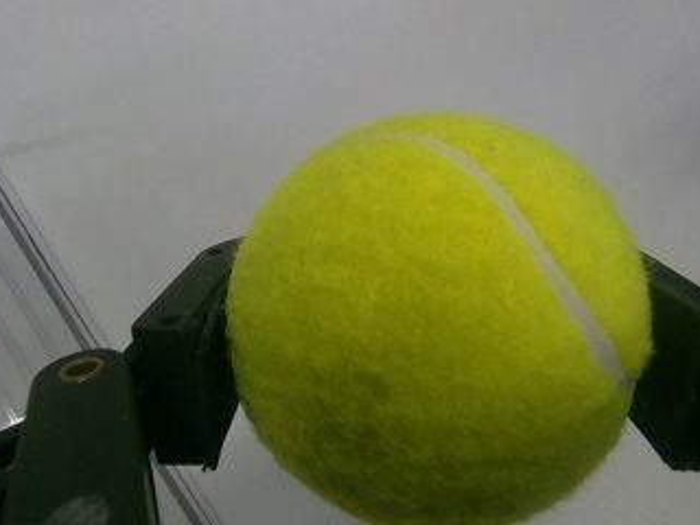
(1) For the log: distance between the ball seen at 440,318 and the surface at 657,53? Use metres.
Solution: The distance is about 0.406 metres.
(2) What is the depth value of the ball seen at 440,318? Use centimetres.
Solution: 4.4 centimetres from the camera.
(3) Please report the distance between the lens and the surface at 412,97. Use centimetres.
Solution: The camera is 27.3 centimetres from the surface at 412,97.
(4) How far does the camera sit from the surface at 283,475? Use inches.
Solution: It's roughly 7.5 inches from the lens.
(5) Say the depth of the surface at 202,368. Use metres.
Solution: Looks like 0.072 metres.
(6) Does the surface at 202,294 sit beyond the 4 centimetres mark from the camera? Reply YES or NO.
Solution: YES
